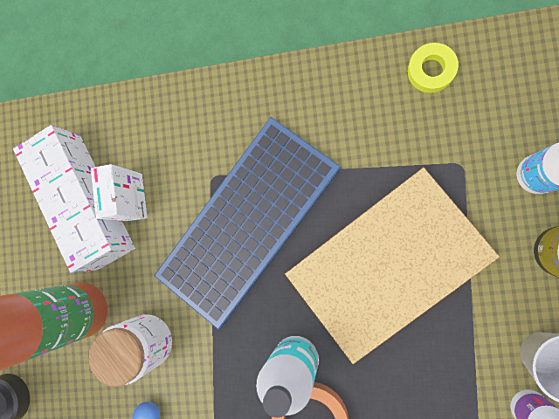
How far is the box at (71, 199) from me, looking through this camera?
about 65.3cm

Give the depth of the spot at pixel (38, 304) relative to the camera.
about 57.3cm

Work out how far the jar at (129, 350) is from the camera's viewpoint.
about 59.3cm

From where this photo was taken, how far away is the spot at pixel (65, 190)?
about 65.5cm

What's the depth of the keyboard at (246, 222) in this frame?
about 67.2cm

Is the spot at pixel (523, 404) or the spot at pixel (136, 144) the nearer one?
the spot at pixel (523, 404)

Distance from the box at (71, 199) to the keyboard at (246, 222)?
about 25.6cm

How far from the camera would you say the spot at pixel (421, 354) is?
about 64.0cm

